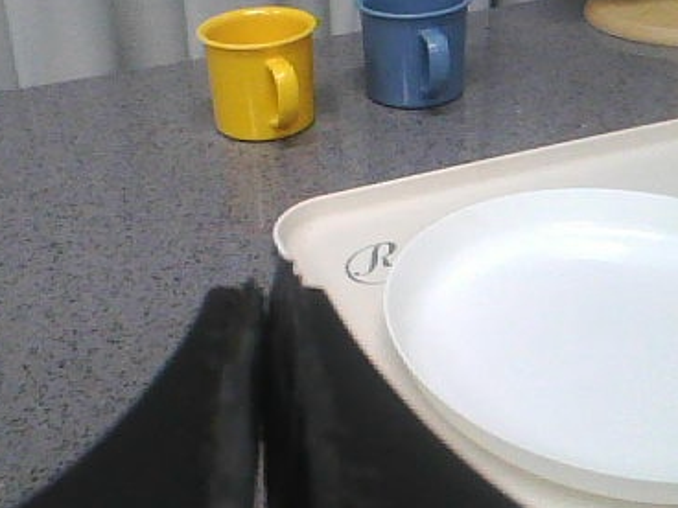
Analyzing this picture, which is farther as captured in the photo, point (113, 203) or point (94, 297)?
point (113, 203)

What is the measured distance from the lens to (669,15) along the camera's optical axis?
0.706 metres

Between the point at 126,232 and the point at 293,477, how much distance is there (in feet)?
1.352

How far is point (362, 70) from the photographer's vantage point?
67.8 cm

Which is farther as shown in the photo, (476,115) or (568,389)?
(476,115)

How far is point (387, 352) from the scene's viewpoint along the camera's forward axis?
0.389 metres

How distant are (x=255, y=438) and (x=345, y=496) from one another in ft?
0.063

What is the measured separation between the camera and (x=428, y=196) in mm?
497

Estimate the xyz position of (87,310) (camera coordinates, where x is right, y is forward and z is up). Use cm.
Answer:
(-11.8, 42.5, -2.7)

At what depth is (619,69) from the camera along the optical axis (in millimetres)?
650

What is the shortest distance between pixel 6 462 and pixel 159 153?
0.875ft

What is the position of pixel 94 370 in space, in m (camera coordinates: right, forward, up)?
(-0.104, 0.387, -0.050)

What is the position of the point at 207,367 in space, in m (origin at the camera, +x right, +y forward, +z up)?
(-0.014, 0.098, -0.012)

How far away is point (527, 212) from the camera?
0.452m

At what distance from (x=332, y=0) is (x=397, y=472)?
0.710 m

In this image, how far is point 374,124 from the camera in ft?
1.939

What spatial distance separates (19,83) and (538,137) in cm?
39.8

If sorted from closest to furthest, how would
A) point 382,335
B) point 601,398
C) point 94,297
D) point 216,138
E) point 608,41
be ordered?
point 601,398
point 382,335
point 94,297
point 216,138
point 608,41

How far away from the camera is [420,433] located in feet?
0.283

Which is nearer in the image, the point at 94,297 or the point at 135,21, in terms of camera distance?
the point at 94,297

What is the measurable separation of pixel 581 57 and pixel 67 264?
0.410 meters

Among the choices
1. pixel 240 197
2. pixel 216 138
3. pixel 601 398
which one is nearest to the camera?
pixel 601 398

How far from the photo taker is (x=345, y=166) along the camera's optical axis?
0.542 meters
